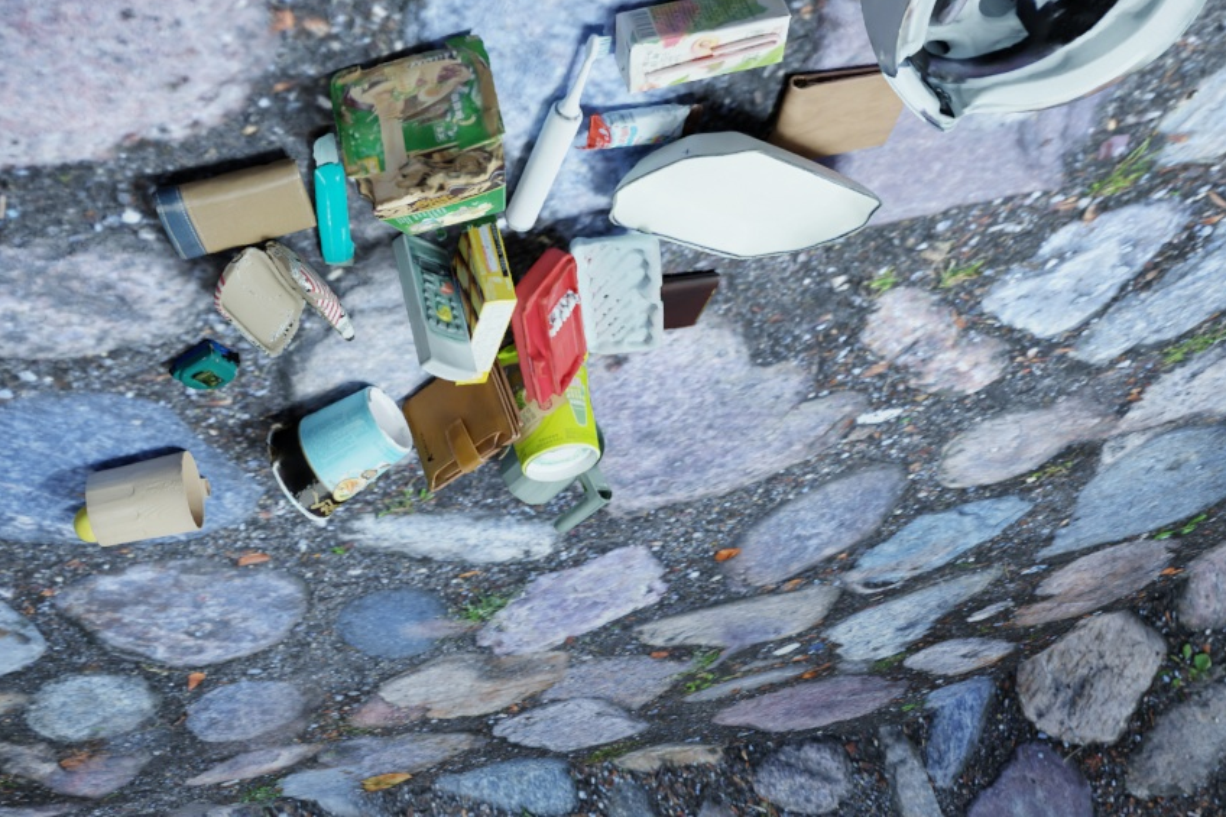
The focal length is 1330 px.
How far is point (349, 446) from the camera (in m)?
1.303
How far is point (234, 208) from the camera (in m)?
1.028
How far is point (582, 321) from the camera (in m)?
1.198
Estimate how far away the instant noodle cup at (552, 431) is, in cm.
135.6
